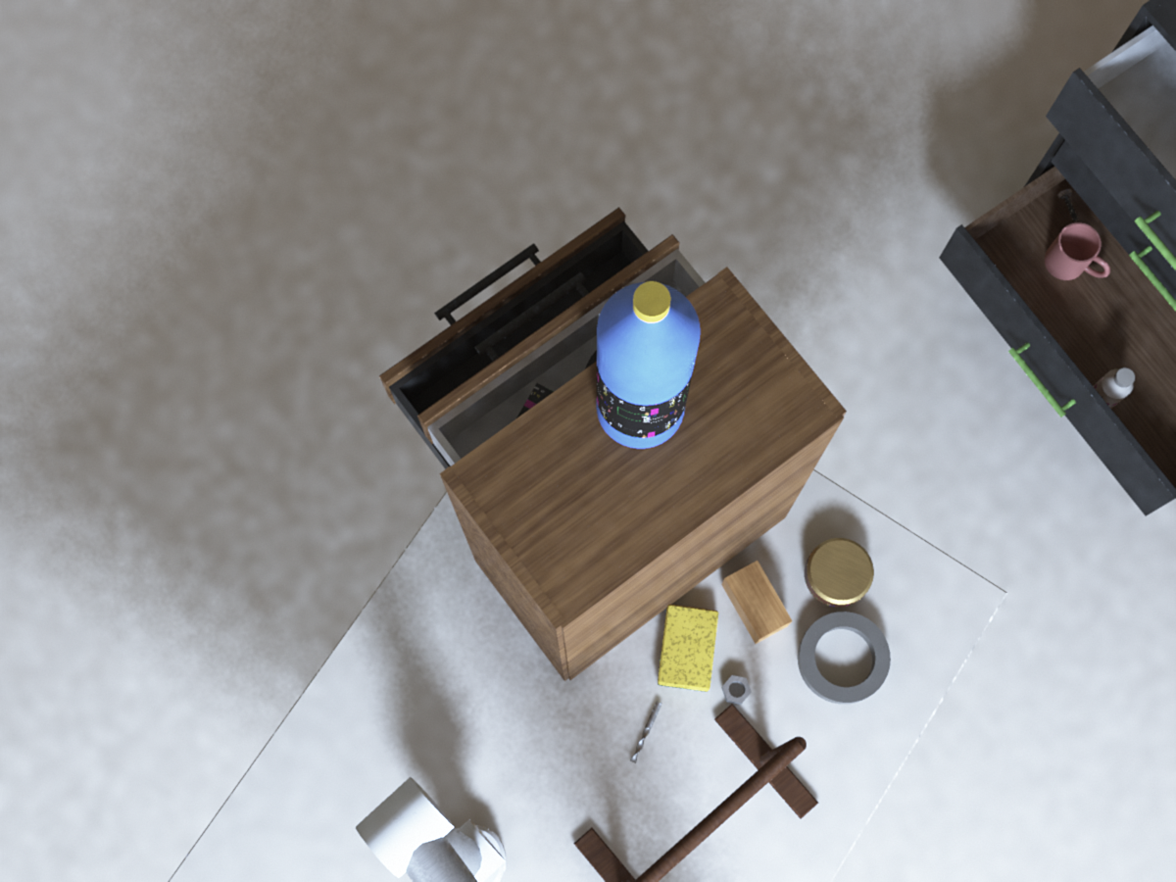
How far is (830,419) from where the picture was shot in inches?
60.74

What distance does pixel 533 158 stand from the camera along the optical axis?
2952 millimetres

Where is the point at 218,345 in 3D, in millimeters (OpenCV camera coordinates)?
(-682, -176, 2859)

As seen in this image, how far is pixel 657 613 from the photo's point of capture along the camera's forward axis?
196.9cm

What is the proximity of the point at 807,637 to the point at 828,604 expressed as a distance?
54 millimetres

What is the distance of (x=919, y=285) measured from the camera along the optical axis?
2885 millimetres

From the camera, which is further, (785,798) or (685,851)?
(785,798)

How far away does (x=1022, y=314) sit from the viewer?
2559 mm

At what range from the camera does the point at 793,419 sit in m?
1.54

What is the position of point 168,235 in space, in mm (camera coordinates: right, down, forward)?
(-789, -386, 2914)

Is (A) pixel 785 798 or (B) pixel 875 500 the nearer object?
(A) pixel 785 798

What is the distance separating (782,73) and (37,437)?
1.55 meters

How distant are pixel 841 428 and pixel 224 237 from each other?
3.938 feet

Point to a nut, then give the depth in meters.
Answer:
[743,683], 1.942 meters

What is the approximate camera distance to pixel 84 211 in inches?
115.25

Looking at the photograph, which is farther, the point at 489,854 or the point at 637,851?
the point at 637,851

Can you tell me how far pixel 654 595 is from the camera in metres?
1.77

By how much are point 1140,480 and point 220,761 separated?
1617mm
